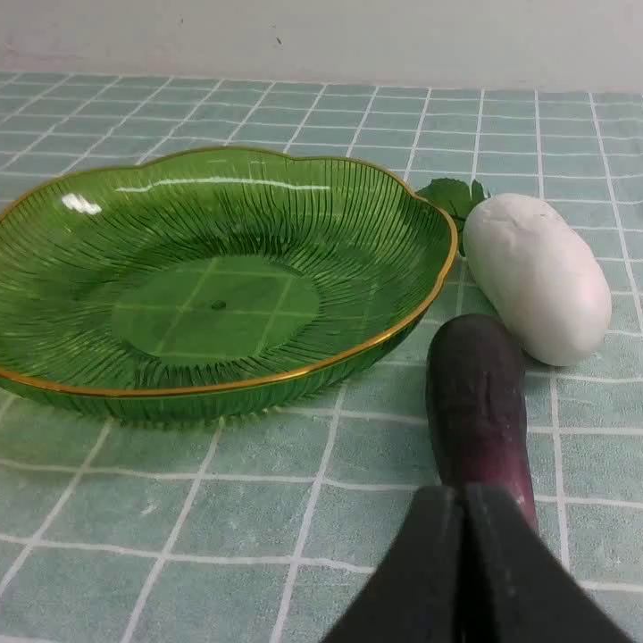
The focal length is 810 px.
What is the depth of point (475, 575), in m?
0.096
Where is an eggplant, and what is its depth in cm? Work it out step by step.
Location: (477, 401)
Opposite edges: (430, 426), (526, 421)
Size in pixels = √((526 − 430)² + (426 − 421)²) = 96 px
True size ≈ 3.8 cm
Distance from the camera = focal length × true size / size in pixels = 810 × 3.8 / 96 = 32.1 cm
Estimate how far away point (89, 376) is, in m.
0.377
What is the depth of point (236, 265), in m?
0.468
